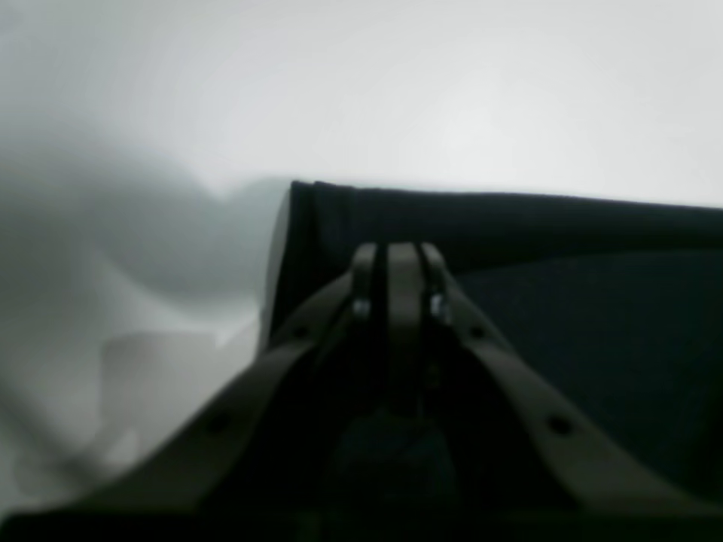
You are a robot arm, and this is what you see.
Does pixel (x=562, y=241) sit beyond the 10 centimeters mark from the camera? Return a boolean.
True
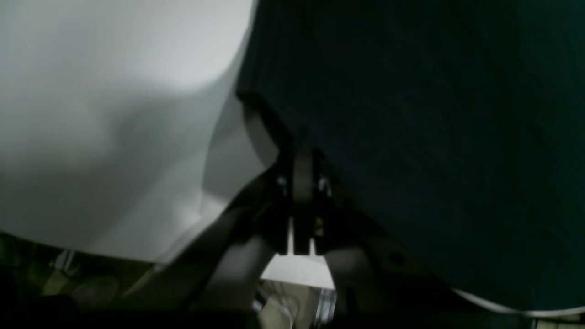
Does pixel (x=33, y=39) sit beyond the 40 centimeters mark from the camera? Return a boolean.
False
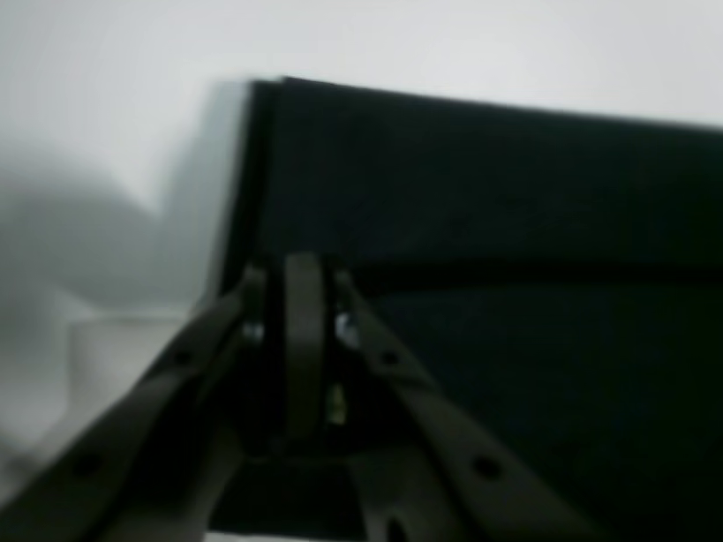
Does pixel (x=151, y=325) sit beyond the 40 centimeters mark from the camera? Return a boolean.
False
